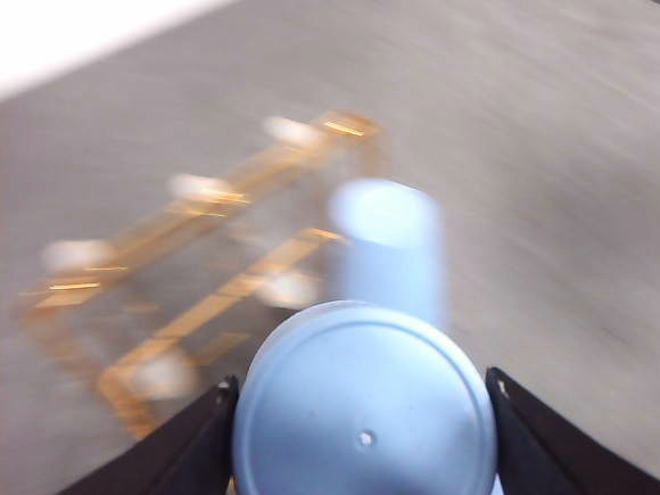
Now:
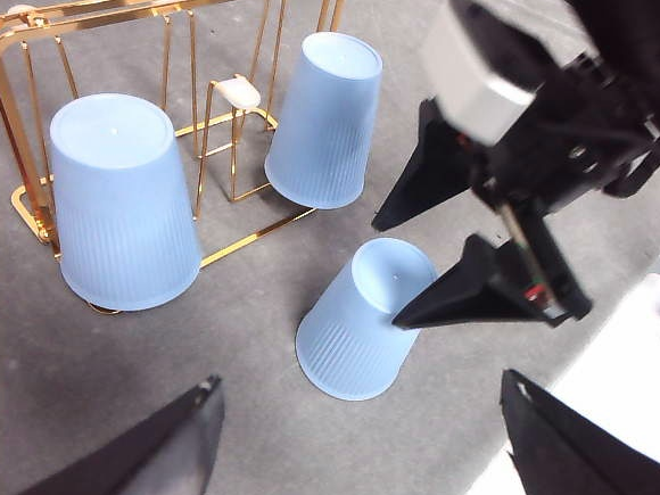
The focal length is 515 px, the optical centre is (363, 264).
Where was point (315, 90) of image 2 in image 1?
[358, 258]
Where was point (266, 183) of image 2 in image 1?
hidden
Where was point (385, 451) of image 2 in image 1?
out of view
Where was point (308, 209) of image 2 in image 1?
hidden
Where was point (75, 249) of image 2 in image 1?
hidden
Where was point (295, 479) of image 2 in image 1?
out of view
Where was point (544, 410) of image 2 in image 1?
on the gripper
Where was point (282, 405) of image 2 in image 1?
out of view
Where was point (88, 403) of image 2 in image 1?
out of view
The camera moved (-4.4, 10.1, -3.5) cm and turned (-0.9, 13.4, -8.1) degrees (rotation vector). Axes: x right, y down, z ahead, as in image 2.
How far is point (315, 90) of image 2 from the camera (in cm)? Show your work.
Match in image 1: (358, 258)
Lens distortion: small
Without the rotation = (358, 258) rotated by (0.9, -13.4, 8.1) degrees = (237, 240)
Parallax in y = 240 − 90 = 150 px
Pixels from centre = 240 − 264 = -24 px
Depth = (focal length × move down − pixels from centre × move ahead) ÷ parallax = (515 × 10.1 − (-24) × (-3.5)) ÷ 150 = (5201.5 − 84) ÷ 150 = 5117.5 ÷ 150 = 34.1 cm
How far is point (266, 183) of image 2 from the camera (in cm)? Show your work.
Match in image 1: hidden, so can't triangulate
Depth by eye ≈ 46.7 cm
